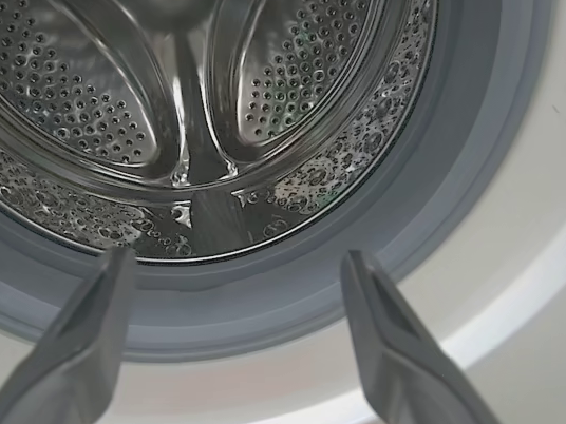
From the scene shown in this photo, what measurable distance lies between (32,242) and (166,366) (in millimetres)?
105

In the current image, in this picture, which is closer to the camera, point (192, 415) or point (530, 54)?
point (530, 54)

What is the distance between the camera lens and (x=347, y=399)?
0.34m

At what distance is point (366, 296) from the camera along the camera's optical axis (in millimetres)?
91

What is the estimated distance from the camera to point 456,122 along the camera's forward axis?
0.26 metres

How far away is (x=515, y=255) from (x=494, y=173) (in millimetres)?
64

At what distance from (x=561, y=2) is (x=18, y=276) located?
0.949ft

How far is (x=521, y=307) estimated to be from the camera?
0.31 metres

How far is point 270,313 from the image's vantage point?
0.30 m

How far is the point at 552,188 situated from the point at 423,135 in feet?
0.24

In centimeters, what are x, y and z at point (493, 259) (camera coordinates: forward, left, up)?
(30.6, -11.9, -2.7)

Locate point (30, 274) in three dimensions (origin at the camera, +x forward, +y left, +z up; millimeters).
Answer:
(270, 134, -34)

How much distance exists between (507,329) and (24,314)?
26.9 centimetres

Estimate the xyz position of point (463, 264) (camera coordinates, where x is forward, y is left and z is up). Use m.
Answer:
(0.303, -0.101, -0.030)

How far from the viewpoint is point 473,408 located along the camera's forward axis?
0.07 meters

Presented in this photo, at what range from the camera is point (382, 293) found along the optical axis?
91mm

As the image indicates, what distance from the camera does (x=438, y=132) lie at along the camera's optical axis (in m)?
0.27

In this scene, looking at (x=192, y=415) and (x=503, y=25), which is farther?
(x=192, y=415)

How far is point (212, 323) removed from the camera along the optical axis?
0.963 ft

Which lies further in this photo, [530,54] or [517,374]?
[517,374]

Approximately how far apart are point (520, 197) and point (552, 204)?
0.84 inches
